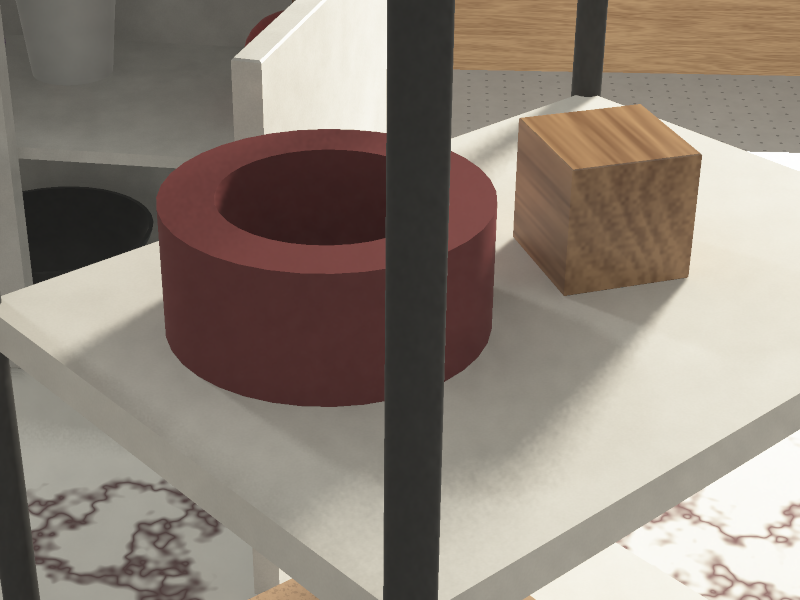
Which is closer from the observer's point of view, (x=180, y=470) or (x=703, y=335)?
(x=180, y=470)

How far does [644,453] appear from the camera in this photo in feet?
1.551

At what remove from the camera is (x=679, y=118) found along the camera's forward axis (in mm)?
3837

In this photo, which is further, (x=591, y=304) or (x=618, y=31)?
(x=618, y=31)

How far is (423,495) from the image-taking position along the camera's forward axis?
37.6cm

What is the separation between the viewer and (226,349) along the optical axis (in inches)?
19.45

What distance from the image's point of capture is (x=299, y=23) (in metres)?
0.708

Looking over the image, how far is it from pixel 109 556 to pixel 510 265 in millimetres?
359

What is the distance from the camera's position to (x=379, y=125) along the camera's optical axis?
0.867m

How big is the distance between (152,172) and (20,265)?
215mm

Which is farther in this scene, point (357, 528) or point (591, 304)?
point (591, 304)

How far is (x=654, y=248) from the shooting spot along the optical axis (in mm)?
562

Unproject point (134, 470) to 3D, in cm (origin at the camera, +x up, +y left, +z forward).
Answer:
(-10.0, 15.6, 90.8)

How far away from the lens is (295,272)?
18.55 inches

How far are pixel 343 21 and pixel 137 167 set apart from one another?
1.392ft

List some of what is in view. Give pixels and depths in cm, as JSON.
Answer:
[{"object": "bowl", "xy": [81, 228], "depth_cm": 115.0}]

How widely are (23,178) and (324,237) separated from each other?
26.06 inches

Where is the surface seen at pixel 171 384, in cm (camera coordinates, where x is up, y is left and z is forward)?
(-2.8, 7.4, 50.5)
